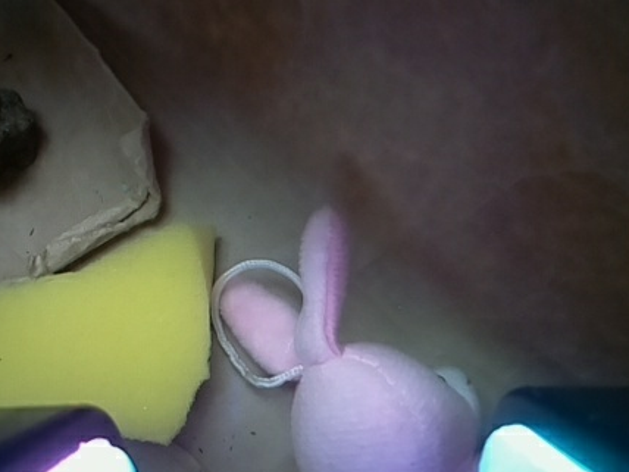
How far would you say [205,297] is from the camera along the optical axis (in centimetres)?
10.4

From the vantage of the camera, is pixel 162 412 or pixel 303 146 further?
pixel 303 146

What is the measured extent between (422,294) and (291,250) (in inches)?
1.51

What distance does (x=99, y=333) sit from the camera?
95 mm

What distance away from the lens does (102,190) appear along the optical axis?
13.3 centimetres

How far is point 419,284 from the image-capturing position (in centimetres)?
13.6

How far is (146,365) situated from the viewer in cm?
9.7

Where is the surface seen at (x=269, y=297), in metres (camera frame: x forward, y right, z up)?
(0.119, -0.011, -0.015)

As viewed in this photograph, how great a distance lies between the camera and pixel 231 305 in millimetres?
118

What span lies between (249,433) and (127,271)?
0.06 meters

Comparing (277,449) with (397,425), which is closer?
(397,425)

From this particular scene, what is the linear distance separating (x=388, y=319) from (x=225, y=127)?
0.07 m

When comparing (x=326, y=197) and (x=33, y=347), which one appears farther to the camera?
(x=326, y=197)

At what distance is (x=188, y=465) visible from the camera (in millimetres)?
120

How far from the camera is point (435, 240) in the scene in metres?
0.13

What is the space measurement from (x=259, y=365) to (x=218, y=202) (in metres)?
0.05

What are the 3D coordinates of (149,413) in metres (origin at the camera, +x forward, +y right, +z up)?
(0.097, -0.034, -0.037)

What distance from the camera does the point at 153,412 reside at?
0.10m

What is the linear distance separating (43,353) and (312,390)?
5.5 centimetres

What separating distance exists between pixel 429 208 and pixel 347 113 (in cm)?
3.2

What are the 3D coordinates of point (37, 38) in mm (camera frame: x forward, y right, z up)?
(144, -85, 61)
